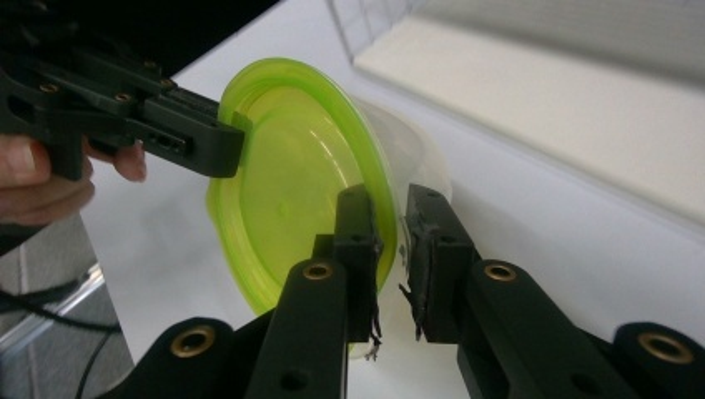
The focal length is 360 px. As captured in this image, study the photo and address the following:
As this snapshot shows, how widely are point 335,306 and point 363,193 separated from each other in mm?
49

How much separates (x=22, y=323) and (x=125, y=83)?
5.108 ft

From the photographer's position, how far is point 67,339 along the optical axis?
1.199 m

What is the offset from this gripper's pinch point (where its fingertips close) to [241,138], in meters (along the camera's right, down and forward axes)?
(-0.053, -0.033, 0.032)

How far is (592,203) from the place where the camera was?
20.3cm

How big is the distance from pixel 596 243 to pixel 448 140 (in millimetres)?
113

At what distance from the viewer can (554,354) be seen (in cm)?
5.0

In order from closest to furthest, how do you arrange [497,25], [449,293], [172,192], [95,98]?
[449,293] → [95,98] → [497,25] → [172,192]

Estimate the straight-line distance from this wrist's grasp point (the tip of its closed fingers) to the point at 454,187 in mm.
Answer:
139

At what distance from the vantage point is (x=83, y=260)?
4.478 ft

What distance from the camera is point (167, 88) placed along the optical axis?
170mm

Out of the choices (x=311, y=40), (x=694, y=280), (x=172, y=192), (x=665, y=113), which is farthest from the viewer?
(x=311, y=40)

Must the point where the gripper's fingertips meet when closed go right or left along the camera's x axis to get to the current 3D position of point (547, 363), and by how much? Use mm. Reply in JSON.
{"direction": "right", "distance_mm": 18}

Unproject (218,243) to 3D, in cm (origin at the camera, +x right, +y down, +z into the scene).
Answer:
(-9.9, 3.2, 26.9)

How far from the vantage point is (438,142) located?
0.262 m

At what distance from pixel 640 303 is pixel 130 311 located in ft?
1.020

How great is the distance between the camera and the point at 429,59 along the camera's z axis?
292 millimetres

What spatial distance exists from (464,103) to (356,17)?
204mm

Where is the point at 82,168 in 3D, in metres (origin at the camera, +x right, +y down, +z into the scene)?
(-0.135, -0.016, 0.180)

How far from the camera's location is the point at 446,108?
263mm

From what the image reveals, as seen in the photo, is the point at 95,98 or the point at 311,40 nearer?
the point at 95,98

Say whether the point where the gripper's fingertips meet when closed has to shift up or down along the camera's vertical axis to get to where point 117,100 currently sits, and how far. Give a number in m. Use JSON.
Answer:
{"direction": "up", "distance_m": 0.049}

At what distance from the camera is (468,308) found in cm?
7.4

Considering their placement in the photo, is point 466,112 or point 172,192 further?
point 172,192

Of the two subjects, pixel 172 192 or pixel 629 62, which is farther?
pixel 172 192

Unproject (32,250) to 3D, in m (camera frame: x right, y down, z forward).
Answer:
(-1.343, 0.210, 1.509)

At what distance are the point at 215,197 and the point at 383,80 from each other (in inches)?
7.37
